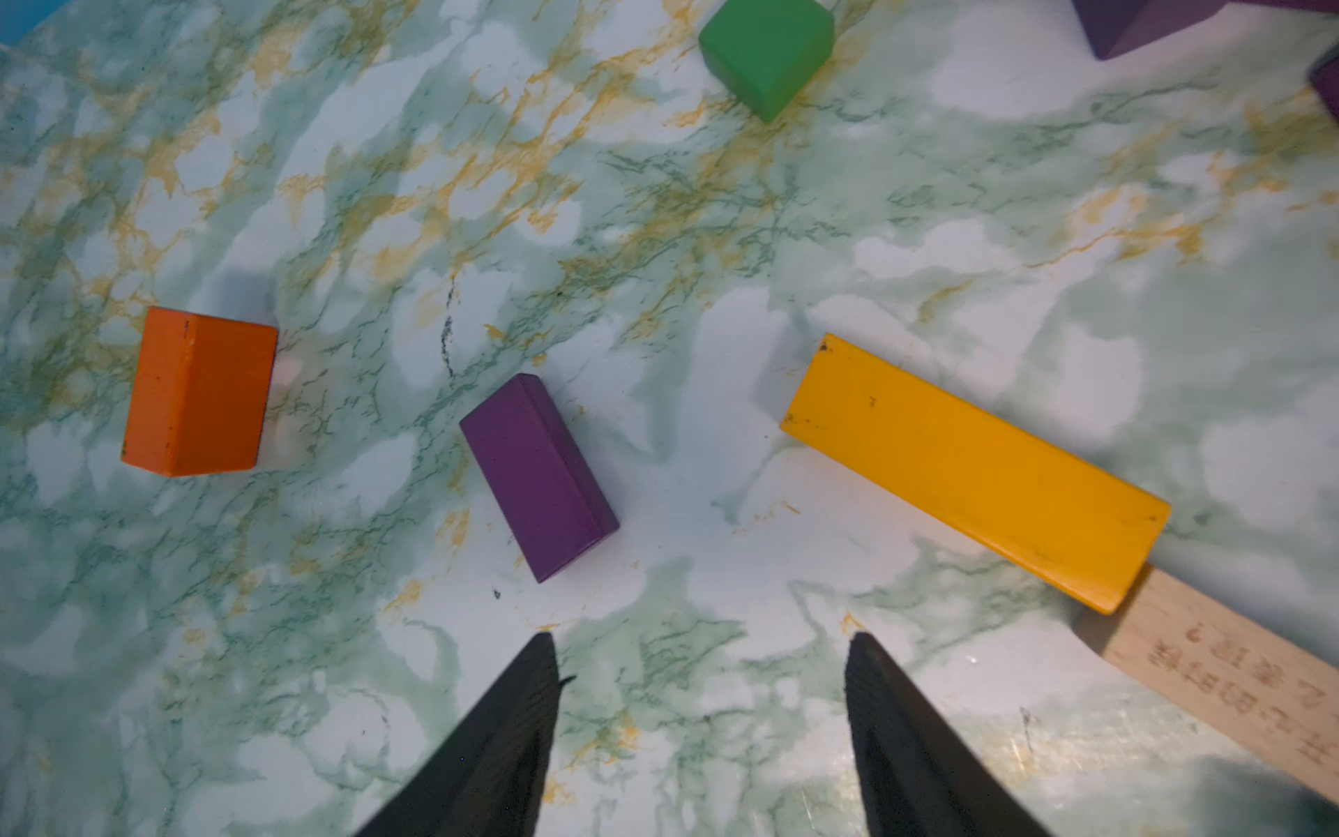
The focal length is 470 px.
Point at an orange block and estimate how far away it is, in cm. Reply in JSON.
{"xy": [198, 392], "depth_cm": 18.3}
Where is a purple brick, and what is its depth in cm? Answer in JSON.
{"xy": [539, 476], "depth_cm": 15.5}
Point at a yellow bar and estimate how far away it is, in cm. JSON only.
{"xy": [975, 469], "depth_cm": 12.2}
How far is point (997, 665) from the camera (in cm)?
13.3
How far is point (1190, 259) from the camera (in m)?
0.126
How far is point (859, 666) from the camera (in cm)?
8.8
